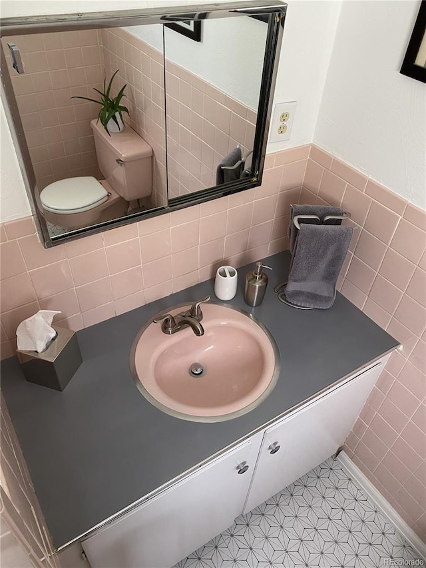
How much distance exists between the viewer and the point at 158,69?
108cm

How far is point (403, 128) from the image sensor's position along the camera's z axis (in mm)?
1167

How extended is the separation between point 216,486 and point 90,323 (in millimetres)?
630

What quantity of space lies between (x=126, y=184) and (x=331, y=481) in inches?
60.8

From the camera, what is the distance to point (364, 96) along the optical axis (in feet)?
4.08

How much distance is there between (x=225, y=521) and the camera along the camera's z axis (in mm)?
1569

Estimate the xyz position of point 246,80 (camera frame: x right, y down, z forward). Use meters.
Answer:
(0.09, -0.57, 1.23)

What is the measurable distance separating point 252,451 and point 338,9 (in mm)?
1286

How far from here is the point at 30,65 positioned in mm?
900

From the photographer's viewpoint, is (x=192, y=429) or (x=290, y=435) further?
(x=290, y=435)

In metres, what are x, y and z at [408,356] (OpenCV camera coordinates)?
(0.63, 0.23, 1.41)

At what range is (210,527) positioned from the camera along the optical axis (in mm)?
1505

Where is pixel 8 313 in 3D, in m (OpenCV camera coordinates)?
(-0.56, 0.08, 1.20)

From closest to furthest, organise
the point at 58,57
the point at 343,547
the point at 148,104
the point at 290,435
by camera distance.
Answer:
the point at 58,57, the point at 148,104, the point at 290,435, the point at 343,547

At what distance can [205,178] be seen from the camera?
4.33 feet

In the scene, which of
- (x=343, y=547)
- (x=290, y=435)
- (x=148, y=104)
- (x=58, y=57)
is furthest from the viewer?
(x=343, y=547)

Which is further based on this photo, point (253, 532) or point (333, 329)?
point (253, 532)

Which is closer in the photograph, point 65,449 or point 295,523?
point 65,449

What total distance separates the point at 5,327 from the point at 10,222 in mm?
326

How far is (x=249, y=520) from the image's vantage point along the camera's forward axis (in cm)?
180

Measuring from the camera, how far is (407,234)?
4.15 ft

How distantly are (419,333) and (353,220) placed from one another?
1.34 feet

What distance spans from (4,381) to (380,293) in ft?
3.85
